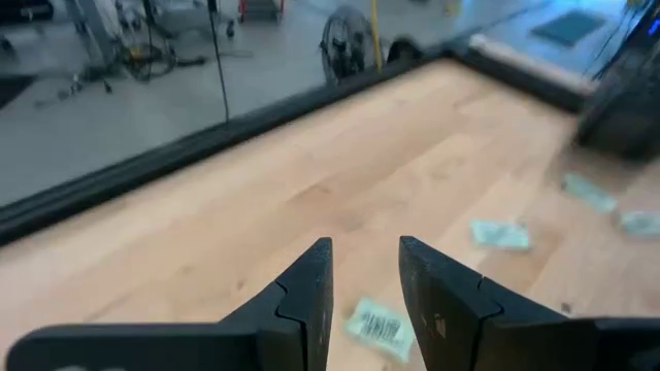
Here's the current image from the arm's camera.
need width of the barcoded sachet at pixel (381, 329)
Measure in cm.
About 3.4cm
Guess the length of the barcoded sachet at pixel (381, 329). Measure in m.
About 0.054m
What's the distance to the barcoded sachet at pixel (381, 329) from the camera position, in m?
About 0.277m
